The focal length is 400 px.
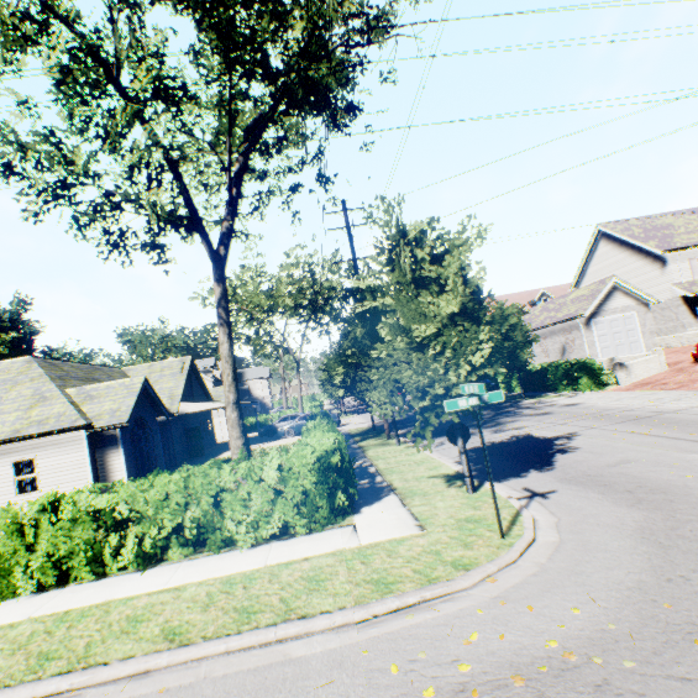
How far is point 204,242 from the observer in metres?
14.8

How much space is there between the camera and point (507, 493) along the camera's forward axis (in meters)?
8.19

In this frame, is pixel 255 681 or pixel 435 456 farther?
pixel 435 456

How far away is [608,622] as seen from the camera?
3981 millimetres

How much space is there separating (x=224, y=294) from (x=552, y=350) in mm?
27567

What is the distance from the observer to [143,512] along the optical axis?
7795 millimetres

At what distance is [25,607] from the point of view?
6823mm

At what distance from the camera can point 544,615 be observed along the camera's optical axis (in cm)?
425

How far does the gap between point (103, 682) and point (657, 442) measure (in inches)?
489

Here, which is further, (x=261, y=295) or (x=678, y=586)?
(x=261, y=295)

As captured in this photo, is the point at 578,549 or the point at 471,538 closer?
the point at 578,549

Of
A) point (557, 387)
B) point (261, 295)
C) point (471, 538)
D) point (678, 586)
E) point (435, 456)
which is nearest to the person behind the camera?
point (678, 586)

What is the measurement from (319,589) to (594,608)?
344 centimetres

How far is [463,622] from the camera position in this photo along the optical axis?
4.40m

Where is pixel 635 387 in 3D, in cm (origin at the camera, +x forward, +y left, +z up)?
(2116, -1521, -209)

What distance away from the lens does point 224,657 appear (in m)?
4.56

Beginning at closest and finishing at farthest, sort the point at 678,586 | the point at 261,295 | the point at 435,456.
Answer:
the point at 678,586 → the point at 435,456 → the point at 261,295

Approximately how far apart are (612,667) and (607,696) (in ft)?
1.15

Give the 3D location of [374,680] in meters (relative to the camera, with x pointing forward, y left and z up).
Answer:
(3.78, -0.25, -3.29)

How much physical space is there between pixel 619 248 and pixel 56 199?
126 ft

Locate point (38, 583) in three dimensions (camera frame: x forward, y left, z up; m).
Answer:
(7.90, 6.44, -4.88)

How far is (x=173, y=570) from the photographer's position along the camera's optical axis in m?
7.31

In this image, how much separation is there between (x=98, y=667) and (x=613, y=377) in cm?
2803
